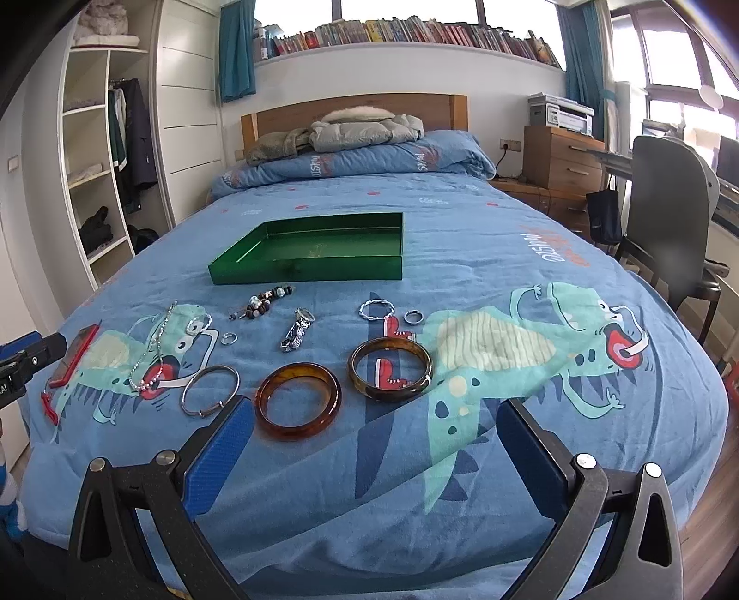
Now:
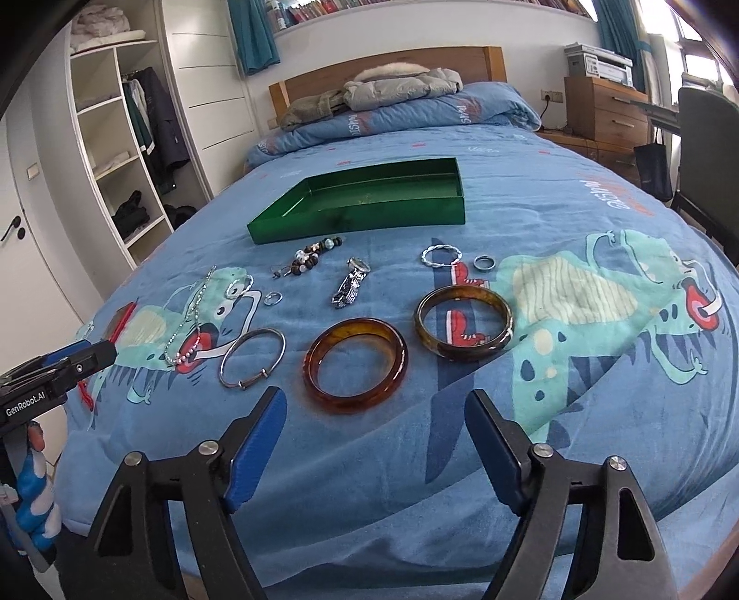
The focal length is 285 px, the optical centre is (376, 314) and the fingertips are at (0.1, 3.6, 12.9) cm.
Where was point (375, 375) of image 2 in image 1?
[313, 410]
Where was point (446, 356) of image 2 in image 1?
[373, 397]
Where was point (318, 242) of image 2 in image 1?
[271, 290]
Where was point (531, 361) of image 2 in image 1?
[445, 402]
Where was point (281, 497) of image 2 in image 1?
[236, 510]
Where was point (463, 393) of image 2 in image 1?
[383, 426]
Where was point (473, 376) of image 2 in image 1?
[393, 414]
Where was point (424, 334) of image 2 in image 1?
[355, 378]
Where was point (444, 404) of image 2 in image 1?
[368, 435]
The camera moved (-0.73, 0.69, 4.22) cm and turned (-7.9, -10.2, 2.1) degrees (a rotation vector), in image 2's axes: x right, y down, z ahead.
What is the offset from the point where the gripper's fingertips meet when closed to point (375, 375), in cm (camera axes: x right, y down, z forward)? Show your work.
Match in image 1: (313, 410)
Lens distortion: small
Without the rotation = (313, 410) rotated by (7.9, 10.2, -2.1) degrees = (369, 367)
Parallax in y = 367 - 375 = -8 px, too small to triangulate
Estimated depth ~ 19.2 cm
Right of the camera = (x - centre x) * depth / focal length = (375 - 376) * 19.2 / 285 = -0.1 cm
Down from the camera = (y - centre y) * depth / focal length = (375 - 314) * 19.2 / 285 = 4.1 cm
From the fingertips = (right, down, depth) - fingertips = (-0.1, 4.1, 19.2) - (0.1, 3.6, 12.9) = (-0.2, 0.5, 6.3) cm
Is that point where the fingertips would close? no
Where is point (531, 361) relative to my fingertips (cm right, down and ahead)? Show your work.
Match in image 1: (445, 402)
Lens distortion: too large to triangulate
Estimated depth ~ 16.6 cm
Right of the camera ~ 10.2 cm
Down from the camera ~ 3.1 cm
From the fingertips = (right, down, depth) - fingertips = (10.2, 3.1, 16.6) - (0.1, 3.6, 12.9) = (10.1, -0.5, 3.7) cm
Is that point where the fingertips would close? no
